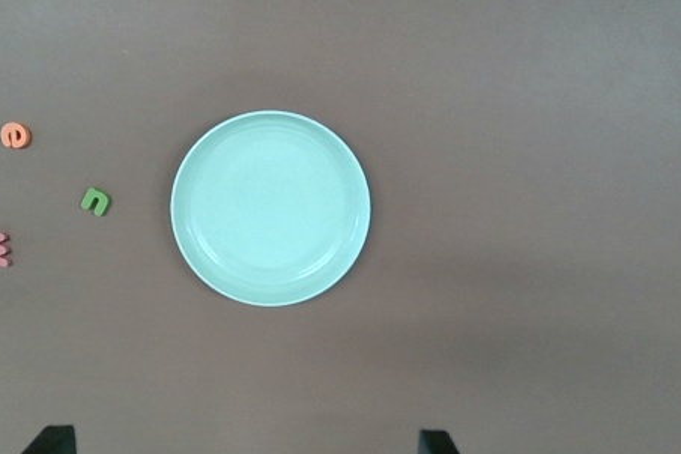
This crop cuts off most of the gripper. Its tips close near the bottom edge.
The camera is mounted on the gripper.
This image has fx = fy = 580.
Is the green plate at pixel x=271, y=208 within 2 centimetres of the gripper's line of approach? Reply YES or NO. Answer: NO
